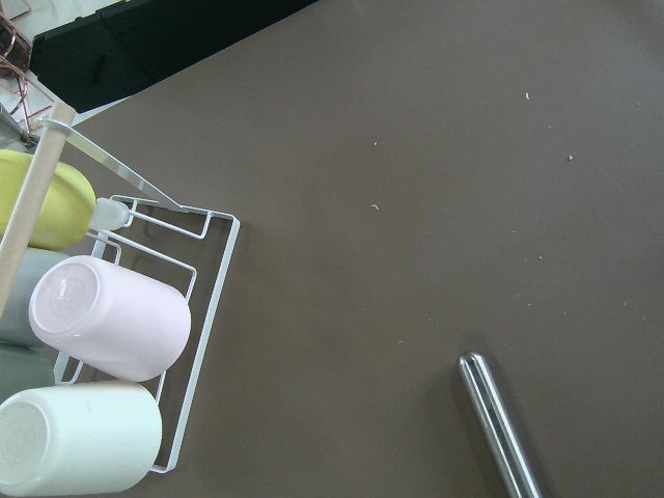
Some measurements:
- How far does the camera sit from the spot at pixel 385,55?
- about 48.0 cm
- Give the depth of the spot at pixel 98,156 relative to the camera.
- about 35.2 cm
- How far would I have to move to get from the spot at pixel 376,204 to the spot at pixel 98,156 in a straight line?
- about 23.1 cm
